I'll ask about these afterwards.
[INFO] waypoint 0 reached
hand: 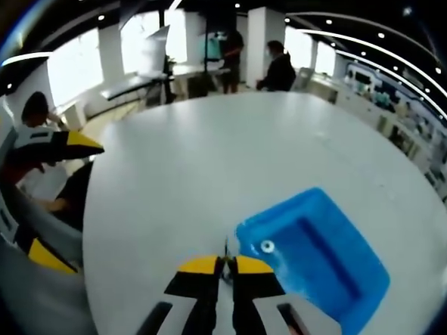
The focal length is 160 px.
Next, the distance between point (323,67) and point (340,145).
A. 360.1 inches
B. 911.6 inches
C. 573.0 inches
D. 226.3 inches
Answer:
D
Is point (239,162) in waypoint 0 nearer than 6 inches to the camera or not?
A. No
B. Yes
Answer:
A
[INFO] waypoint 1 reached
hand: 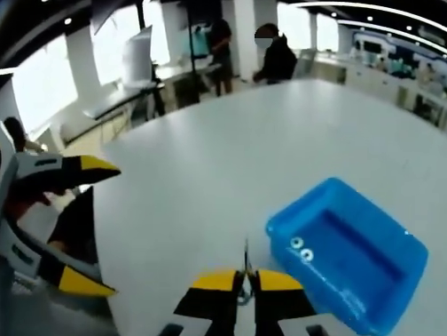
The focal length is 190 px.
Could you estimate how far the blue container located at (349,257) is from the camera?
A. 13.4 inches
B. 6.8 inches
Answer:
B
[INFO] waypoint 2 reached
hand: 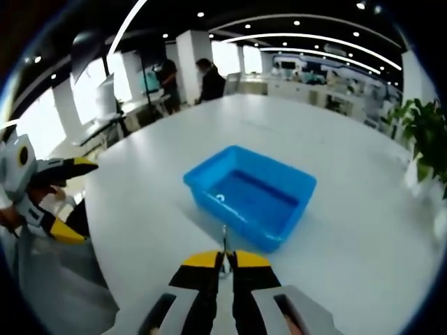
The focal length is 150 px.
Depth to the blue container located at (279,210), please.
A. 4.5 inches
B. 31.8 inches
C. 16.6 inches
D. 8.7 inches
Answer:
D
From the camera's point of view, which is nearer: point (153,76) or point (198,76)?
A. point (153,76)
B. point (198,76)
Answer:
A
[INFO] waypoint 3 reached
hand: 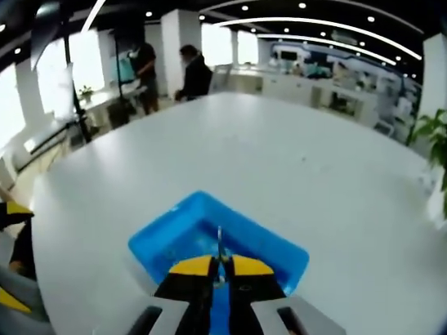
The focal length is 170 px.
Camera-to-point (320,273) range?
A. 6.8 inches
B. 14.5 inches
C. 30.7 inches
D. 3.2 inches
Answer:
A
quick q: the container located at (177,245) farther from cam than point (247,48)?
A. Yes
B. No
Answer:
B
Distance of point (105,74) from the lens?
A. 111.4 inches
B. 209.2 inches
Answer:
A
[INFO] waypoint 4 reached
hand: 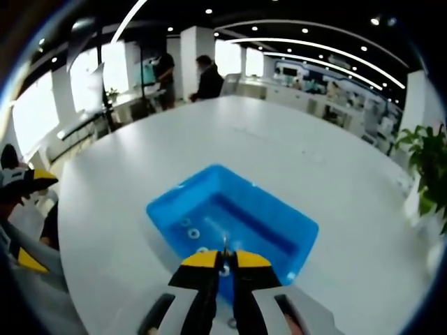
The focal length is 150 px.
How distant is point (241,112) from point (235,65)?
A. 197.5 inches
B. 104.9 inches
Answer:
A
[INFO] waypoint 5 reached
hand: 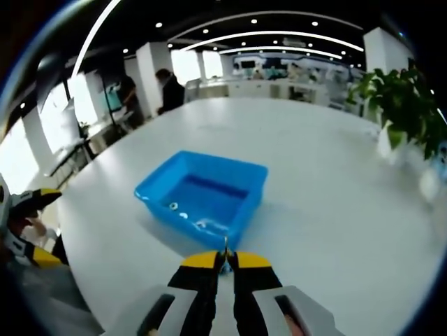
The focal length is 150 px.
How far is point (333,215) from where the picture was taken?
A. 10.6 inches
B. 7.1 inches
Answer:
B
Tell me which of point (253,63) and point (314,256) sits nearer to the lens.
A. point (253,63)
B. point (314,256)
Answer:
B
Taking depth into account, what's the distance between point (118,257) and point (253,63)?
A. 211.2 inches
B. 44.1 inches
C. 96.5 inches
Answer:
A
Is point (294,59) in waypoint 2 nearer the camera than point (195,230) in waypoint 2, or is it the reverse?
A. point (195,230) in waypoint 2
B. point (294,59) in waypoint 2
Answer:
A
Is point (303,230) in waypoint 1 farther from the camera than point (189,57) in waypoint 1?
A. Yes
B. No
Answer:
B
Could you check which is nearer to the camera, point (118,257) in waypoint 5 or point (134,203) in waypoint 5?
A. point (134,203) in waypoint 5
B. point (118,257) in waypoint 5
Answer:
B
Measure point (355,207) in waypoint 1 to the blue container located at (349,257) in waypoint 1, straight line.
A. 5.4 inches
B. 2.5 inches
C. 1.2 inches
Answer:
B
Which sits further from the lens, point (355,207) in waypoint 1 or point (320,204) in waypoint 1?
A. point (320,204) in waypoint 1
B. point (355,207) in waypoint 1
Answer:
A
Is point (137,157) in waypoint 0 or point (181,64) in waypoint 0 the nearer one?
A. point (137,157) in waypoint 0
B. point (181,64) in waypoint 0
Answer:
A
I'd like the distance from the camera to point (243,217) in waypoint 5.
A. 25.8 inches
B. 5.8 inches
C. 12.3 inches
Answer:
B
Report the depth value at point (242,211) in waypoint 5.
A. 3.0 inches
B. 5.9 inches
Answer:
B
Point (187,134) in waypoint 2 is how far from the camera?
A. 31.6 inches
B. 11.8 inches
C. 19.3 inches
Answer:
C
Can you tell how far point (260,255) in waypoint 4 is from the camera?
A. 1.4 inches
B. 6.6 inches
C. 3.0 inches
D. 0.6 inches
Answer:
B
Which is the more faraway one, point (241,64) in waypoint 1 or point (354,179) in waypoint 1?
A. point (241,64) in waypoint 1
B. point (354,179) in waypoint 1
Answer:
A
